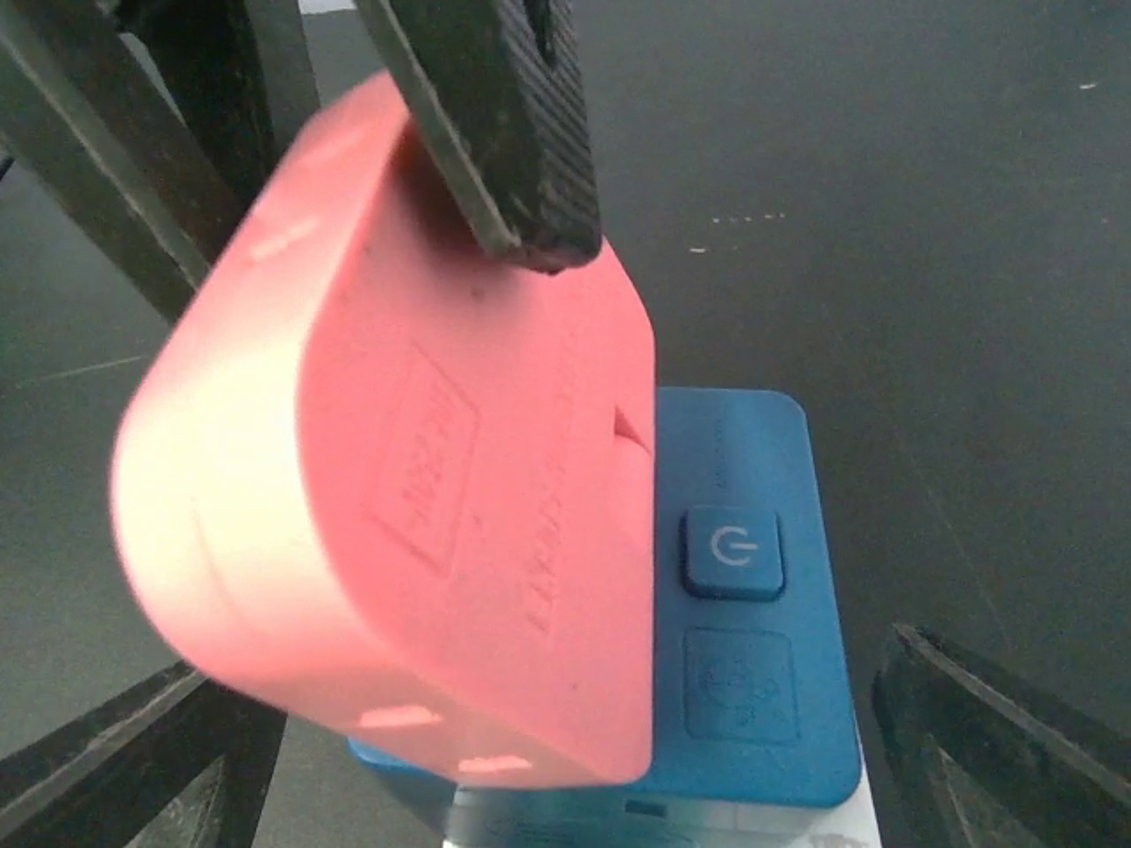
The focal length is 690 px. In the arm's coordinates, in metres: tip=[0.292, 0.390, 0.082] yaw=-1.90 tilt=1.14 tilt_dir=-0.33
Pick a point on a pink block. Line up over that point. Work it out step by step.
Pink block: at (382, 460)
Spot straight below the gripper: (578, 666)
Error right in the image ≈ -0.011 m
Error up in the image ≈ -0.010 m (measured parallel to the ground, though from here the point appears above the landing spot)
Image right, in the arm's axes = (cos(yaw), sin(yaw)) = (cos(-1.90), sin(-1.90)) = (-0.323, -0.946)
Image up, in the arm's axes = (-sin(yaw), cos(yaw)) = (0.946, -0.323)
Move = error right × image right + error up × image up = -0.011 × (-0.323, -0.946) + (-0.010) × (0.946, -0.323) = (-0.006, 0.014) m
New position = tip + move = (0.292, 0.390) + (-0.006, 0.014) = (0.286, 0.404) m
Length of the move = √((-0.006)² + 0.014²) = 0.015 m
Lined up already (within 0.02 m)? 0.015 < 0.02, so yes
